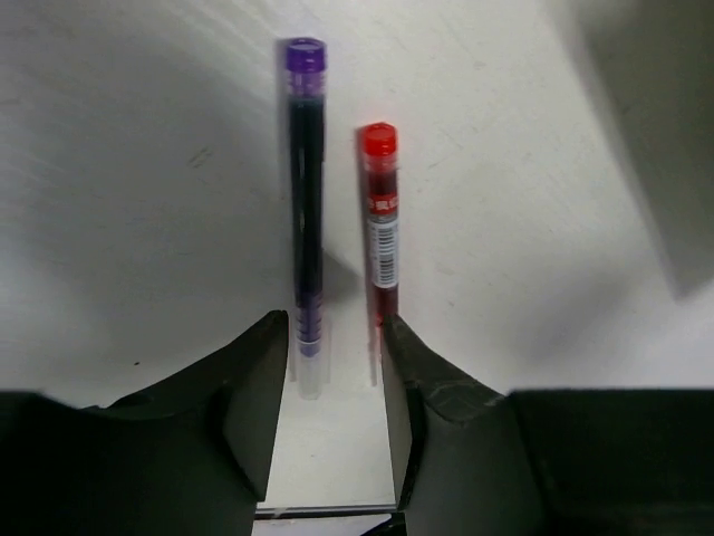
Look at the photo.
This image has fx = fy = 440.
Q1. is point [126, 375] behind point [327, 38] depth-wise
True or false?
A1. True.

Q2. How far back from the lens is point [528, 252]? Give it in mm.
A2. 185mm or so.

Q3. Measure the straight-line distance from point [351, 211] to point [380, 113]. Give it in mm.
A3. I get 32mm.

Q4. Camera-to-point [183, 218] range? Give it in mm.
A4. 121mm from the camera.

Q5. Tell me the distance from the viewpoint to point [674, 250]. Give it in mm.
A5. Depth: 225mm.

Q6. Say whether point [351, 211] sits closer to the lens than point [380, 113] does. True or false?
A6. False.

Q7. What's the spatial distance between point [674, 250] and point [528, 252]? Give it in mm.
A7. ~101mm

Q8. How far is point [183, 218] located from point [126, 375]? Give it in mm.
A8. approx 72mm

